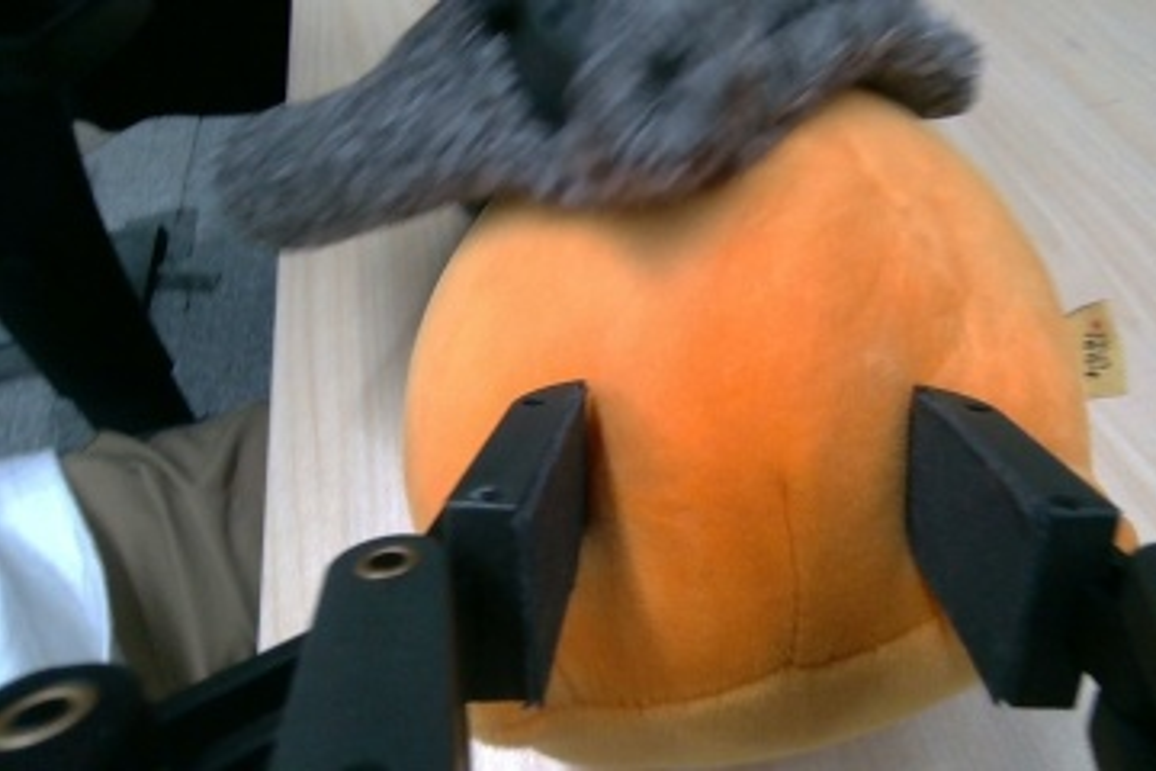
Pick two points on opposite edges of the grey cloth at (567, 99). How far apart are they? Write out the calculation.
True span: about 14.9 cm
Edges: (231, 139), (974, 51)
Span in the image = sqrt((974 - 231)^2 + (139 - 51)^2) = 748 px
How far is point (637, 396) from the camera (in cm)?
9.2
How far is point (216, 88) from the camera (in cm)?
112.7
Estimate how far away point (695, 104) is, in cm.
9.7
